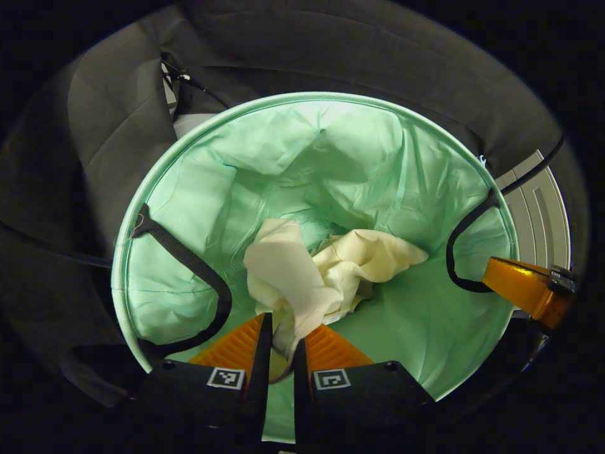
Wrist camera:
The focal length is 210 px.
Question: Compare the spot at pixel (267, 134) with the hamper located at (133, 208): which one is closer to the camera?
Answer: hamper located at (133, 208)

Question: How far is the spot at pixel (291, 138) from me, looking through this camera? Answer in m. Just the number.
Answer: 0.186

Question: Less than 0.43 metres from the camera: is that where the spot at pixel (339, 183) is?
Answer: Yes

